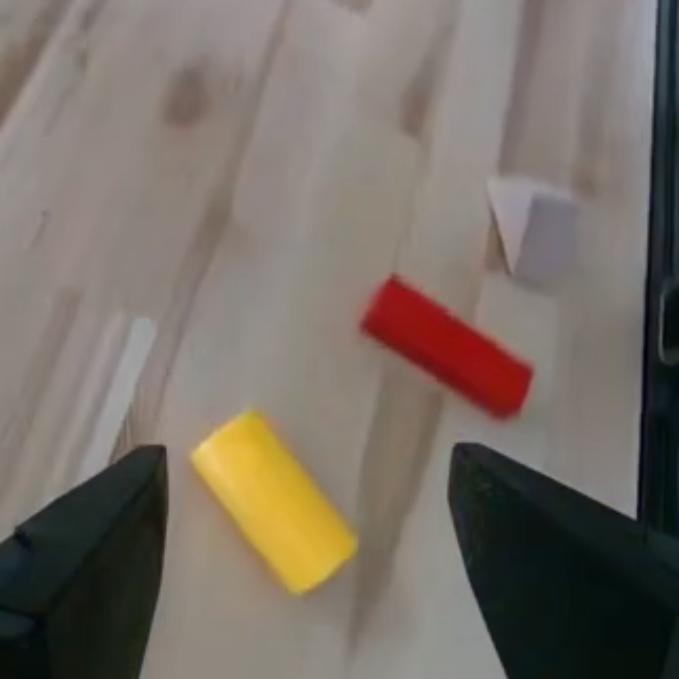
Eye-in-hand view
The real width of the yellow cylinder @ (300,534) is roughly 2.9 cm.
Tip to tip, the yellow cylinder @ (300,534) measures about 6.0 cm.
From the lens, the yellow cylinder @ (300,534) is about 22.7 cm away.
